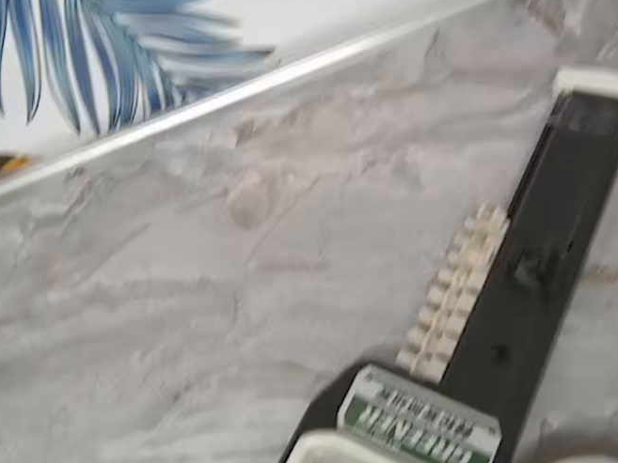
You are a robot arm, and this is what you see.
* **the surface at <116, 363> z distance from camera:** 36.6 centimeters.
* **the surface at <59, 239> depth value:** 44.0 centimeters.
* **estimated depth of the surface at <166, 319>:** 37.3 centimeters.
